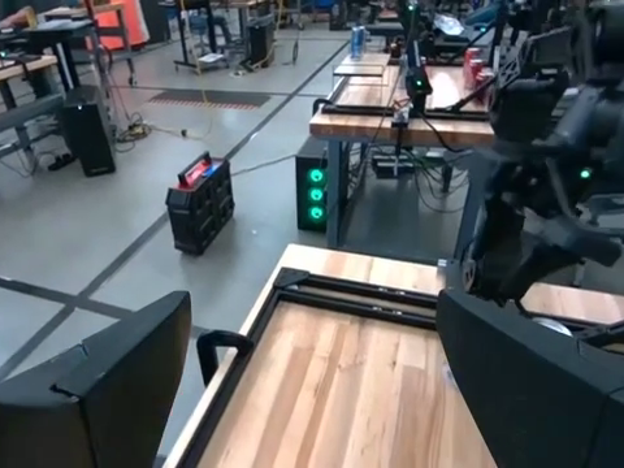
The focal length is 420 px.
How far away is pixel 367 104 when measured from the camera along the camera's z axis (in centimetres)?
180.5

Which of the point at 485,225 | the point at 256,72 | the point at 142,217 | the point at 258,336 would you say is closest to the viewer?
the point at 485,225

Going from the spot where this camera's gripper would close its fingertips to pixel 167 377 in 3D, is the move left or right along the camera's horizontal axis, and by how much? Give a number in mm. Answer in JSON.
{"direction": "left", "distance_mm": 32}

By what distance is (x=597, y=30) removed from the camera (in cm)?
37.1

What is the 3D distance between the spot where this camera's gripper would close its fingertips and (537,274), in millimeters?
397

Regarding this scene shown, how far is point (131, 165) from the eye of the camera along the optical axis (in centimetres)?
337.4

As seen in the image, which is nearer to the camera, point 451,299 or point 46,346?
point 451,299

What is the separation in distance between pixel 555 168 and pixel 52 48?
401.9 centimetres

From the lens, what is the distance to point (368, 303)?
0.795 meters

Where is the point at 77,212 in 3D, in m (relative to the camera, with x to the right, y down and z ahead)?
(-1.610, -0.147, 2.763)

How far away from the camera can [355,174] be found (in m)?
2.752

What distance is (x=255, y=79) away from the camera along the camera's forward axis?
541.6cm

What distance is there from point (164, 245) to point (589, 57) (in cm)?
236.8

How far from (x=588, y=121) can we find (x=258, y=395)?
0.539 metres

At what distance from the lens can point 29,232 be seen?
100.87 inches

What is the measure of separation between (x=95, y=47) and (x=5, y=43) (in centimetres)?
71.4

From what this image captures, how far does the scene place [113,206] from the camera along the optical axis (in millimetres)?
2845

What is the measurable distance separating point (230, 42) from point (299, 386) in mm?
6183

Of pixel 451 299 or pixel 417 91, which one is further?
pixel 417 91

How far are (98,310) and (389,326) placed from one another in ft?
5.637

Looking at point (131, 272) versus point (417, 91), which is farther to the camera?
point (131, 272)

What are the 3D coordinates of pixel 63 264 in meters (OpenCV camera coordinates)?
(-1.425, 0.175, 2.294)

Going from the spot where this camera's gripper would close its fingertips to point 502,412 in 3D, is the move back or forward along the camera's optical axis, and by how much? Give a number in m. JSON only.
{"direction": "back", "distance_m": 0.025}

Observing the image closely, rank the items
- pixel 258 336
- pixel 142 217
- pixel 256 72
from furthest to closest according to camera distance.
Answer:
1. pixel 256 72
2. pixel 142 217
3. pixel 258 336

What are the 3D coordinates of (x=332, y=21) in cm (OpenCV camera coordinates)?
(29.2, -317.9, 633.8)

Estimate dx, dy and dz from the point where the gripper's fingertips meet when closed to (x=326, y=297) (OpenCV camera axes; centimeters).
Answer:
(2.5, 10.0, 69.5)

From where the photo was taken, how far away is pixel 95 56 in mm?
3577
